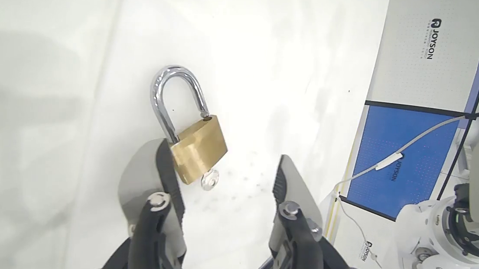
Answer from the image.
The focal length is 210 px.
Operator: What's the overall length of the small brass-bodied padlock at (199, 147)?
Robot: 0.073 m, roughly.
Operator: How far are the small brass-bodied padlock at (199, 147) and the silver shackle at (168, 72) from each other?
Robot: ~0.050 m
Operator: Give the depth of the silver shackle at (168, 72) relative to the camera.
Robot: Approximately 0.124 m.
